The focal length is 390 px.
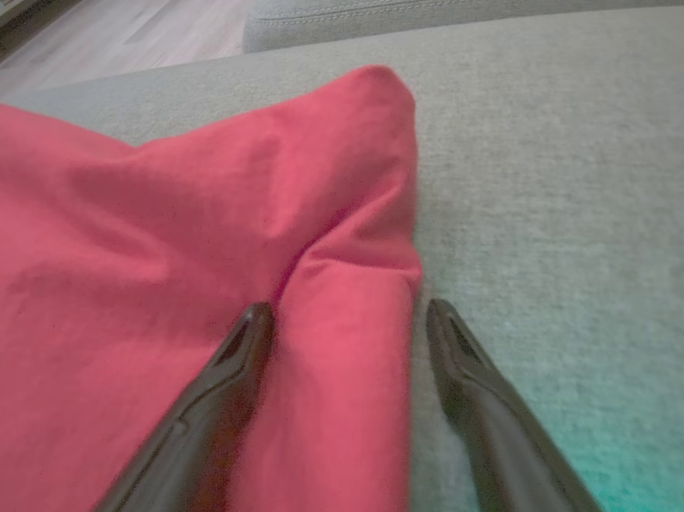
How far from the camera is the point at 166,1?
5.643ft

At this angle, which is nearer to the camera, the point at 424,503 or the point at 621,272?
the point at 424,503

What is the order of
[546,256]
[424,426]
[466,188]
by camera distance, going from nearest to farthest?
[424,426], [546,256], [466,188]

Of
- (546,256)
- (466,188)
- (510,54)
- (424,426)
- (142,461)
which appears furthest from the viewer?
(510,54)

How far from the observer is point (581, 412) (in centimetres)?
7.8

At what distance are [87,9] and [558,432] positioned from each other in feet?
8.67

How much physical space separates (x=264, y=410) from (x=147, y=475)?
30 mm

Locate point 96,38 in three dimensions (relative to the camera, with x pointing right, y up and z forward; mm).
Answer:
(-1025, 909, 1632)

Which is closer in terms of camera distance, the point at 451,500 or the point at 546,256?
the point at 451,500

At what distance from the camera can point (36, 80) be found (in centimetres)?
147.8

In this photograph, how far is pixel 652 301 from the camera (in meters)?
0.09

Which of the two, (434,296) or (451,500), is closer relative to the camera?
(451,500)

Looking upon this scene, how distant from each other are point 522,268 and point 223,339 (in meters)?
0.08

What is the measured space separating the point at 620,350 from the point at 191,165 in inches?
4.37

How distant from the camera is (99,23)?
174.9 centimetres

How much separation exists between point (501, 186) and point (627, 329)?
0.06 meters

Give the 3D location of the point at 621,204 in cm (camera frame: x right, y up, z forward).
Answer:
(7.9, 1.5, 10.9)

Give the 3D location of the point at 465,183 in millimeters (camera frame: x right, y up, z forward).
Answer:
(40, 23, 126)

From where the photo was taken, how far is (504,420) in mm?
68

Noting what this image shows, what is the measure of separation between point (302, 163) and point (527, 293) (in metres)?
0.07

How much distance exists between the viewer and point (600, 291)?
9.4 centimetres

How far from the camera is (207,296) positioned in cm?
9.7

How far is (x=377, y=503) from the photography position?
0.06m
